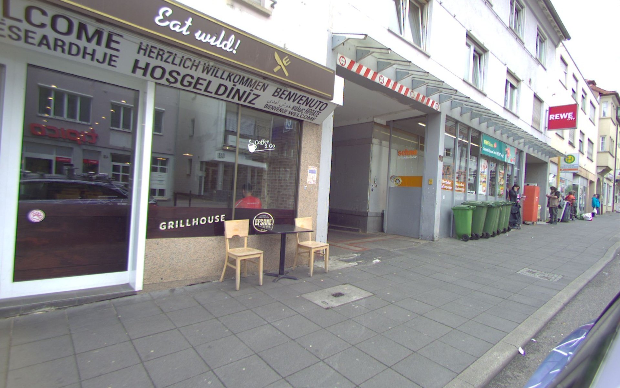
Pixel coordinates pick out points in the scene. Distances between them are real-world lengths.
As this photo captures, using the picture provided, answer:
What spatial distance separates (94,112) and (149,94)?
372cm

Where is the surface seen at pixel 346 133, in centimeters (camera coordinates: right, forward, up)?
(131, 1042, 178)

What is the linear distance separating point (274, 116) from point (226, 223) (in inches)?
80.1

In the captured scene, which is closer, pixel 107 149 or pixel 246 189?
pixel 246 189

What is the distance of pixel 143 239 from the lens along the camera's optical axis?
12.7ft

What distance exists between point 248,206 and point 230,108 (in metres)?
1.55

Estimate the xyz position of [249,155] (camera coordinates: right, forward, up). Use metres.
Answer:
(-1.18, 6.73, 0.71)

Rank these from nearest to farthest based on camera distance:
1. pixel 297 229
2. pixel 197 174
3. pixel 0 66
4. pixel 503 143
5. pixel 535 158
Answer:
pixel 0 66 → pixel 297 229 → pixel 197 174 → pixel 503 143 → pixel 535 158

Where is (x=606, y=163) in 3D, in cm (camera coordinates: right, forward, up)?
(2467, 2632, 211)

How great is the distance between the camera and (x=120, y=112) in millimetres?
6444

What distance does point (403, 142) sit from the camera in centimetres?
1079

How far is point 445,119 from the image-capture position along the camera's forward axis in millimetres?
8734

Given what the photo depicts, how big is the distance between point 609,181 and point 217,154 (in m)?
38.6

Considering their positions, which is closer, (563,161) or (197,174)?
(197,174)

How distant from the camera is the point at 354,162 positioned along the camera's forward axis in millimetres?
10065

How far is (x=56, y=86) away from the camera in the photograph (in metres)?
5.05

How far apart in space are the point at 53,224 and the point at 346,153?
319 inches

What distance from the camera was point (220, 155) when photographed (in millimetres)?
7497

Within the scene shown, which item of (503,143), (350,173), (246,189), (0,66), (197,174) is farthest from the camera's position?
(503,143)

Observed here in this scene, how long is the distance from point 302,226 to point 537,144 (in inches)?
522

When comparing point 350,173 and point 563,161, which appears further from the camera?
point 563,161

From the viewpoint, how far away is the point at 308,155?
554cm

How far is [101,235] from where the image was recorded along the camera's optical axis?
12.6 feet
